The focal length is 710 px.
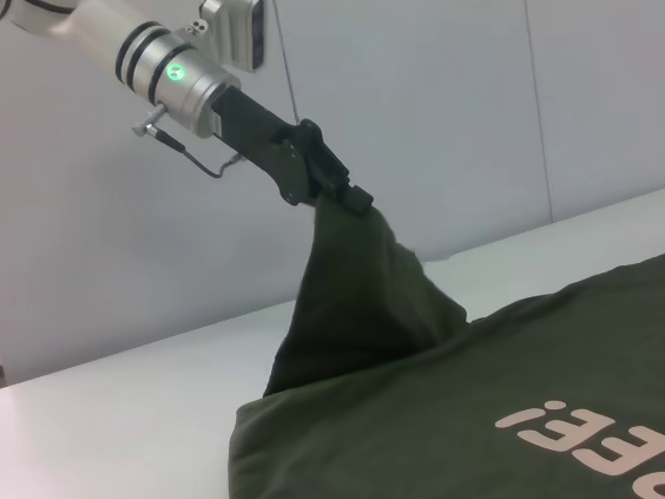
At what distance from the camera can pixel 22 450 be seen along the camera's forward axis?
1.914 feet

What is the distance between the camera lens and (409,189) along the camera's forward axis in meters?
1.00

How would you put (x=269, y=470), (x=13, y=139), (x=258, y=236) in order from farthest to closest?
(x=258, y=236), (x=13, y=139), (x=269, y=470)

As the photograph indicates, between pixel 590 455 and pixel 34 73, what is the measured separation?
68.7 centimetres

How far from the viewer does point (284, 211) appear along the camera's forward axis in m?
0.92

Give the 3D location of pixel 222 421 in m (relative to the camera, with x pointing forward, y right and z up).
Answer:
(0.567, -0.087, -0.136)

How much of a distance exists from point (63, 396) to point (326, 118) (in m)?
0.47

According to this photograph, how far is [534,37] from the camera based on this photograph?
1.06 meters

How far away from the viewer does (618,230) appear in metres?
0.95

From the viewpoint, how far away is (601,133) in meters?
1.13

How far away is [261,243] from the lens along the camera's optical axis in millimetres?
914

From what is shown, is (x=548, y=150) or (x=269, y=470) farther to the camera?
(x=548, y=150)

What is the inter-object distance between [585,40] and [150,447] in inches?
35.27

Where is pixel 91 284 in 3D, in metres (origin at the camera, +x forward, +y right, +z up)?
(0.837, -0.278, -0.041)

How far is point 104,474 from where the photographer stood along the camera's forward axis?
51.3 centimetres

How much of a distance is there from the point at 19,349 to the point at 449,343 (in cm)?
50.2

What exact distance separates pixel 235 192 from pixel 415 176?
10.26 inches

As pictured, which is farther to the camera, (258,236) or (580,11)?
(580,11)

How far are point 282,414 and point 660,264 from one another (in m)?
0.45

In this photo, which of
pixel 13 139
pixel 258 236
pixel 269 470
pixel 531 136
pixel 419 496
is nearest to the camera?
pixel 419 496

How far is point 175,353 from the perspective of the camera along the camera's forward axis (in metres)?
0.78

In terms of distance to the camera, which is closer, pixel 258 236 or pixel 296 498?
pixel 296 498

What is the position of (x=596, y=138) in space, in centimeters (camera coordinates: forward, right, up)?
(112.3, 41.4, 17.4)
